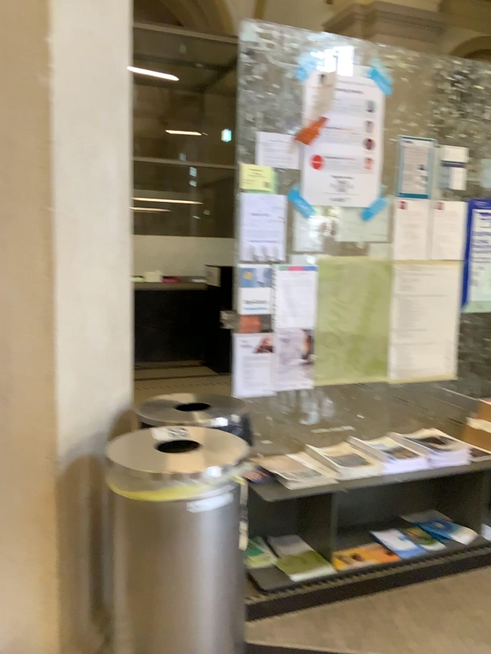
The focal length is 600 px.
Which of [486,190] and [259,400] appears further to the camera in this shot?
[486,190]

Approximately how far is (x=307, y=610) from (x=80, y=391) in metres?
1.40

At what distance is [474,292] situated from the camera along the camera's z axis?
3.20 m

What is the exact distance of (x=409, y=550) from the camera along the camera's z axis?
2.78m

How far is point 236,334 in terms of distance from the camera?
2.76 meters

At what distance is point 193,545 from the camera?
1.43 m

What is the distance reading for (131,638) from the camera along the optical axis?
1.50 meters

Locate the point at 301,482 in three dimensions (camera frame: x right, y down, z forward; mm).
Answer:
(239, 664, 2569)

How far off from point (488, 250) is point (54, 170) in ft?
8.07

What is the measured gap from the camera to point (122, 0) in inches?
71.8

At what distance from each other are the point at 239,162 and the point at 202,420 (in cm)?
131

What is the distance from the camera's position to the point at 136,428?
177 cm

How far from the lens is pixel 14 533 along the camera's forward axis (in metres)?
1.61

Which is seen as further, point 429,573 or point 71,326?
point 429,573

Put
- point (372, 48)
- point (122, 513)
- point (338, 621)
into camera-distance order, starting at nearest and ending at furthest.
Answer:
1. point (122, 513)
2. point (338, 621)
3. point (372, 48)

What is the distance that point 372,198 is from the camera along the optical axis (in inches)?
114

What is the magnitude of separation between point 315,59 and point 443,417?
1.96 m

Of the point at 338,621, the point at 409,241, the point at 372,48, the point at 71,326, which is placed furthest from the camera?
the point at 409,241

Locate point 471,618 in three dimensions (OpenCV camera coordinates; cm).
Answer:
(89, 115, 236)

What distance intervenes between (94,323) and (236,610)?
905mm

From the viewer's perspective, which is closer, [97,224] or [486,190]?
[97,224]

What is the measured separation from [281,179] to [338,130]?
0.35 m

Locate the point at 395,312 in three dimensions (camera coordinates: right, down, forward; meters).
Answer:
(0.76, -0.07, 3.03)
